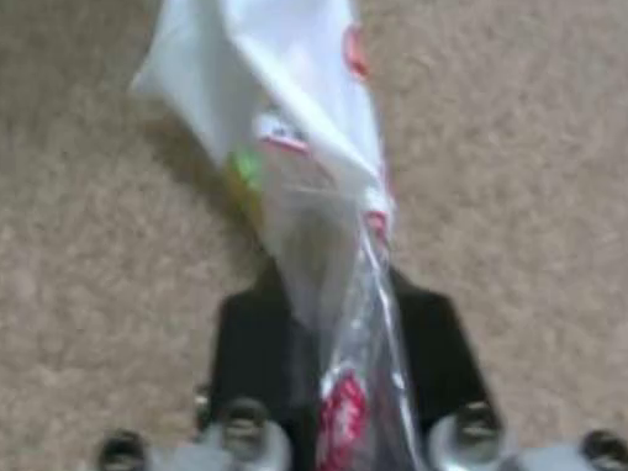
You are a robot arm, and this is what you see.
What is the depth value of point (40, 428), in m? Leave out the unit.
0.115
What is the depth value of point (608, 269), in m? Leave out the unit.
0.154
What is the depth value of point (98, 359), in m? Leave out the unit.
0.124
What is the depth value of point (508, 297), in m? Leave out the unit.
0.146
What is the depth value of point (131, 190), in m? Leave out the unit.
0.146
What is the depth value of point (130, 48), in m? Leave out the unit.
0.170
